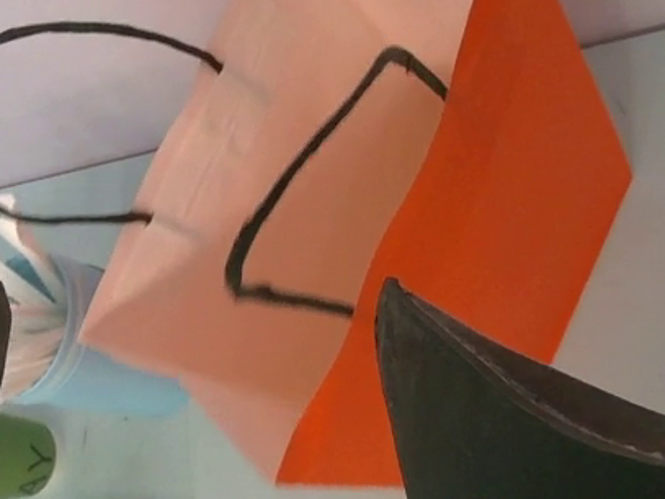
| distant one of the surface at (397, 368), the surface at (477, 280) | The surface at (477, 280). |
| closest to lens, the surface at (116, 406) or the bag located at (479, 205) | The bag located at (479, 205). |
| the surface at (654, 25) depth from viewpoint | 49.6cm. |
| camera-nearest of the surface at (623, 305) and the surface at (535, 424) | The surface at (535, 424). |
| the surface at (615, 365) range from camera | 45.2cm. |
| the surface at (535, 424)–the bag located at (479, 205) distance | 19.7cm. |
